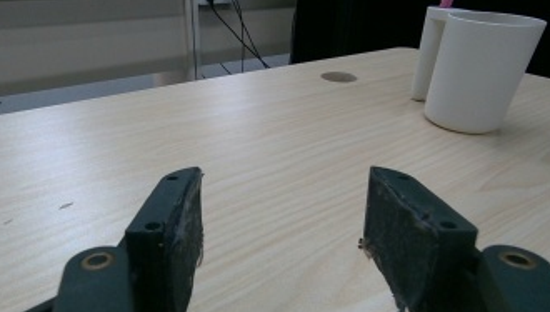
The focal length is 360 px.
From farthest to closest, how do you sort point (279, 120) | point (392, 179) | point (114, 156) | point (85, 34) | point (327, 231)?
point (85, 34) → point (279, 120) → point (114, 156) → point (327, 231) → point (392, 179)

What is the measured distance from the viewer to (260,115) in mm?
370

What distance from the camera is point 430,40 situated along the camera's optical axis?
383 millimetres

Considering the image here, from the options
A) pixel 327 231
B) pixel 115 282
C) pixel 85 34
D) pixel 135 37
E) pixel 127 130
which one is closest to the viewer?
pixel 115 282

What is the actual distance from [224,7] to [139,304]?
5.634ft

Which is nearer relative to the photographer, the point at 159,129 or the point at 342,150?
the point at 342,150

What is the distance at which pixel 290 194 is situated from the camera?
0.249 m

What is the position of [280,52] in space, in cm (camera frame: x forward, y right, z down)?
(192.9, 2.8, -54.3)

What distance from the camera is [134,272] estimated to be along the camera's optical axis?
6.9cm

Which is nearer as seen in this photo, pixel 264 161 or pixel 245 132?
pixel 264 161

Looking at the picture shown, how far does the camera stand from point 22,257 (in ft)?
0.605

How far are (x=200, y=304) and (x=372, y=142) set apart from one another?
0.216m

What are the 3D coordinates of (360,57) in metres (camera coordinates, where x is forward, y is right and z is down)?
(0.606, 0.140, -0.161)

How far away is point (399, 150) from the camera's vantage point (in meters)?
0.313

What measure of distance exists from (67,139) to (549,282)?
338mm

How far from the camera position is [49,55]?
1.309m

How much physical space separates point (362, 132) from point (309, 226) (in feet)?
0.500

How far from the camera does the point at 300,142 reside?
1.050ft

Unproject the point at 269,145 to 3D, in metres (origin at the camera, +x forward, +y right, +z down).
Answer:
(0.311, -0.005, -0.008)

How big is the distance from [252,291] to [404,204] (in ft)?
0.373

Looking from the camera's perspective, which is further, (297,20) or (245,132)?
(297,20)

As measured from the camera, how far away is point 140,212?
77mm

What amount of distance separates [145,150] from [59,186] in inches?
2.79
